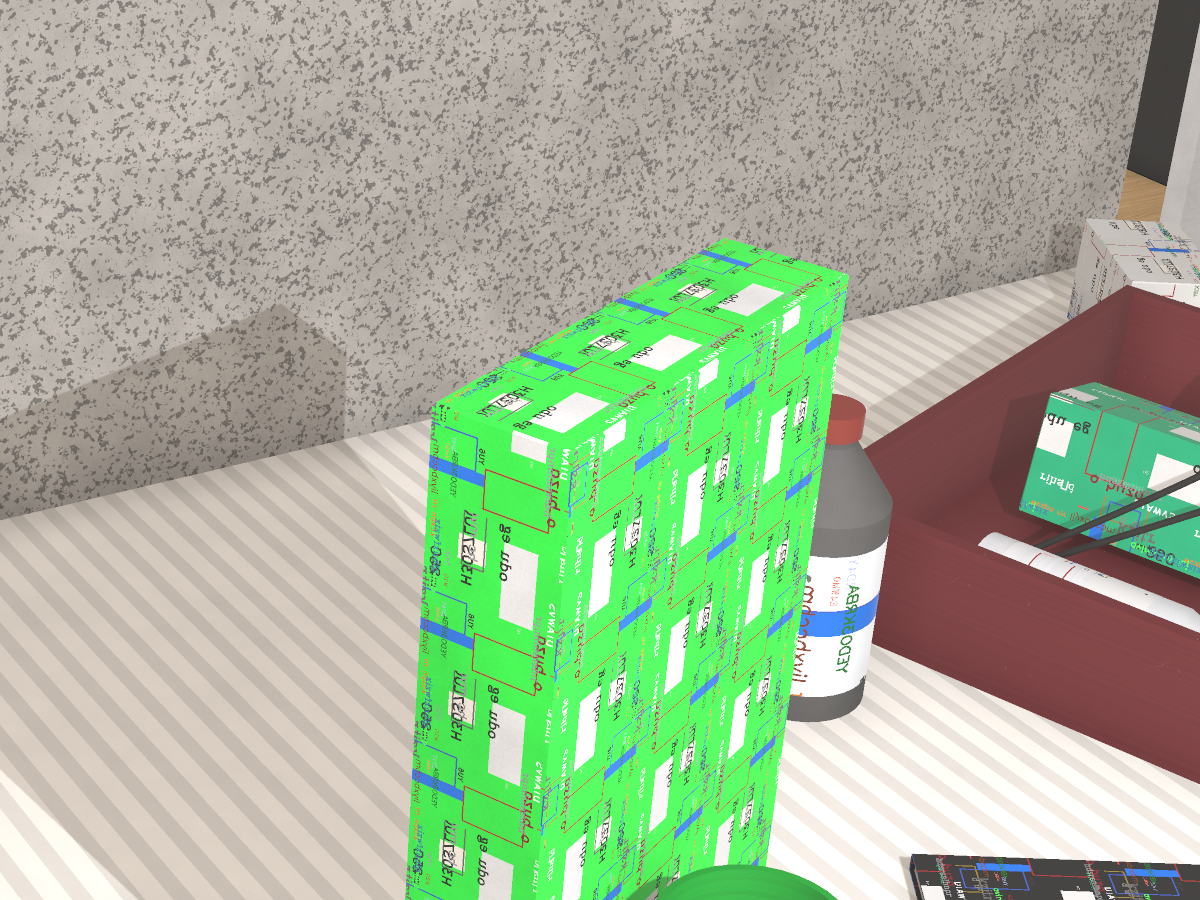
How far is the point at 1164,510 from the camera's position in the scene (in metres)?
1.311

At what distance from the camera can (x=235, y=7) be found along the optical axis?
4.069 ft

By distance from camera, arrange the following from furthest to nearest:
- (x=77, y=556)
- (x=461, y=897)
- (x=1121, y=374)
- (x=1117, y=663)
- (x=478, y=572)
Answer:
(x=1121, y=374) > (x=77, y=556) > (x=1117, y=663) > (x=461, y=897) > (x=478, y=572)

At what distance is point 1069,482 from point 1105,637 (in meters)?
0.201

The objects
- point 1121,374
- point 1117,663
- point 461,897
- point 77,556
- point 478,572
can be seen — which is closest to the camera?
point 478,572

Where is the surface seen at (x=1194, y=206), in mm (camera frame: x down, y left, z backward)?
(-343, -838, -3290)

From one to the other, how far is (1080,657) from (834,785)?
0.147 m

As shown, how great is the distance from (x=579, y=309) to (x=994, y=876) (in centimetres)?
54.3

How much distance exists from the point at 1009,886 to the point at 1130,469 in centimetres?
34.9

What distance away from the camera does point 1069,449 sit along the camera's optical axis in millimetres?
1339

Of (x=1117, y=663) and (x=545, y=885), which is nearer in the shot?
(x=545, y=885)

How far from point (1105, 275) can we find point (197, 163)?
64.9 centimetres

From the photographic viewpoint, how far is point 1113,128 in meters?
1.718

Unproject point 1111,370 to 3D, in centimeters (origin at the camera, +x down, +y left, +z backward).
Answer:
(-5.2, -33.7, -153.7)

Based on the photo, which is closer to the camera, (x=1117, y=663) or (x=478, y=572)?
(x=478, y=572)

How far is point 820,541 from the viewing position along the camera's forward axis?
1.124 m

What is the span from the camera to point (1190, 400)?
152.2 cm

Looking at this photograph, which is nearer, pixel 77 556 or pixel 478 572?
pixel 478 572

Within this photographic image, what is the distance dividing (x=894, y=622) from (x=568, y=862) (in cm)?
44.9

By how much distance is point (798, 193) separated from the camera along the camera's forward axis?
155.0cm

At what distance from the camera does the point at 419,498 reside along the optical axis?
4.421 ft

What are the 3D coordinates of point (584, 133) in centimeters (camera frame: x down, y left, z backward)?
(-19.2, 0.9, -141.9)

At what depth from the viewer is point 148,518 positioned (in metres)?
1.301
